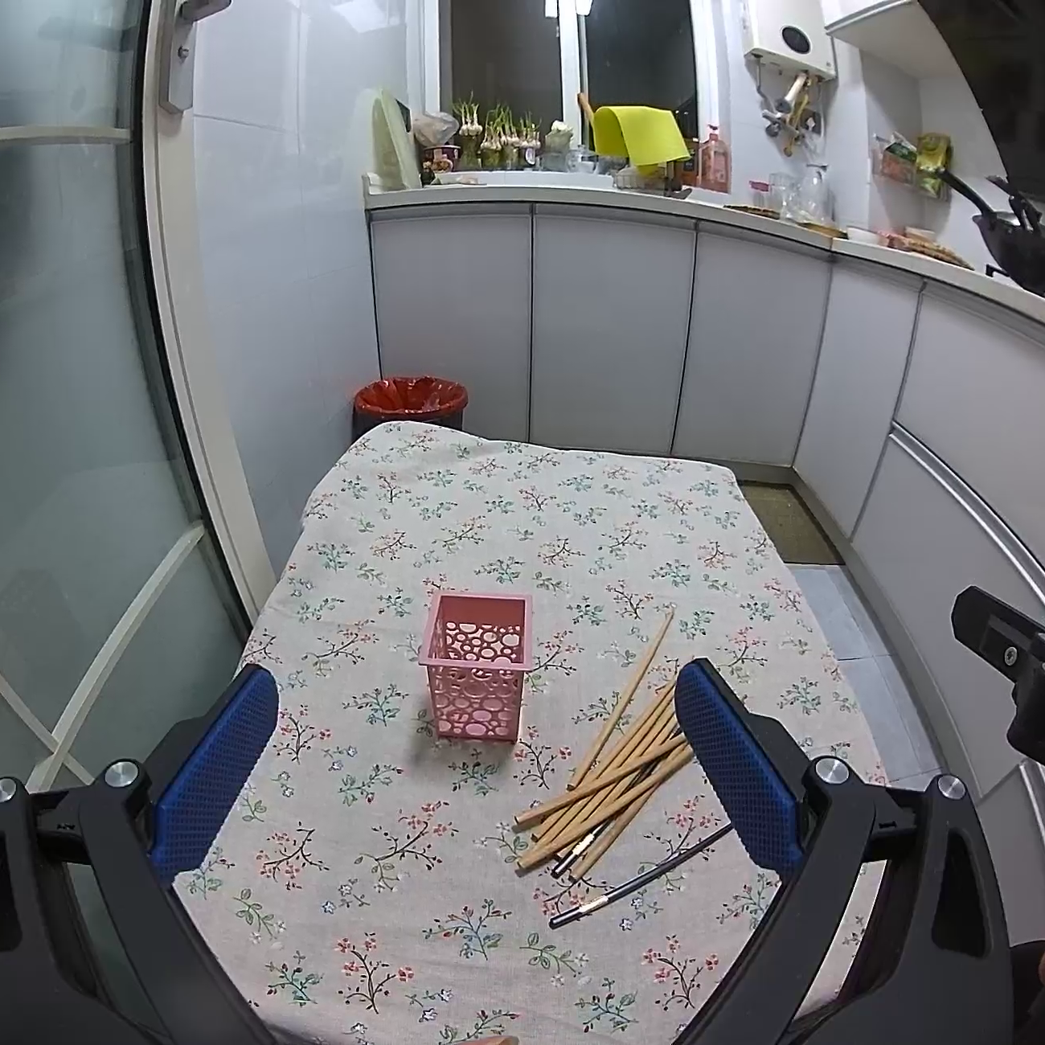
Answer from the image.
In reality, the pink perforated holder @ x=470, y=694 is 7.5 centimetres wide.
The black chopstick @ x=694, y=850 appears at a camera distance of 28.2 centimetres.
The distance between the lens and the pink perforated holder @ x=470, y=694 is 34.9 centimetres.
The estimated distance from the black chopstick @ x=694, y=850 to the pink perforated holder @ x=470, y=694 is 21.1 centimetres.
